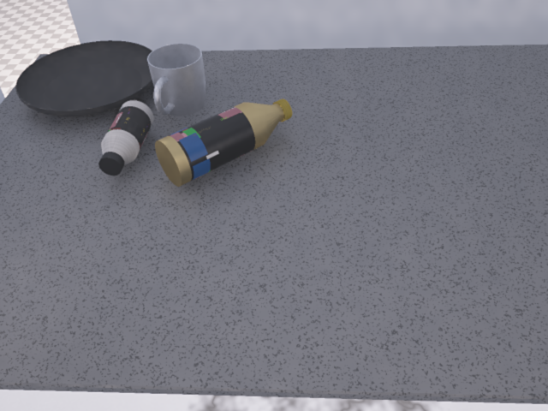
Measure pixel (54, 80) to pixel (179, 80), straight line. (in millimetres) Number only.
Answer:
278
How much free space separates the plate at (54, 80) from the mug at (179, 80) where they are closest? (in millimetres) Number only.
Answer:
15
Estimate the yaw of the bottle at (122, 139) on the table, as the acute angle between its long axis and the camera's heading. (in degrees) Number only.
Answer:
8
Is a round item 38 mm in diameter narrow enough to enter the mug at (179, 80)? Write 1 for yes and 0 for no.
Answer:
1
